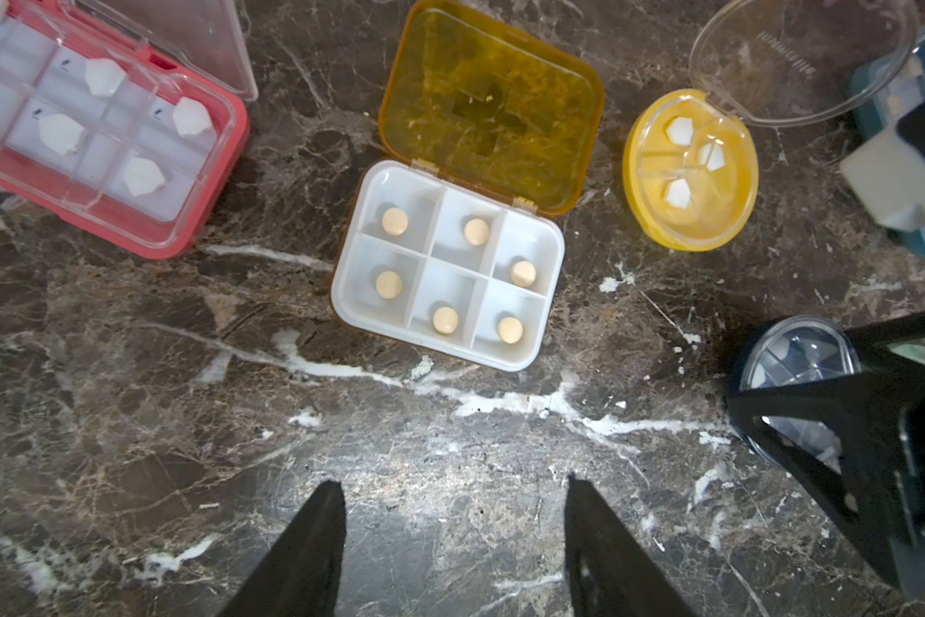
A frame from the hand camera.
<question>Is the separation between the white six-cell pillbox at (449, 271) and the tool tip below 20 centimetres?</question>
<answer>yes</answer>
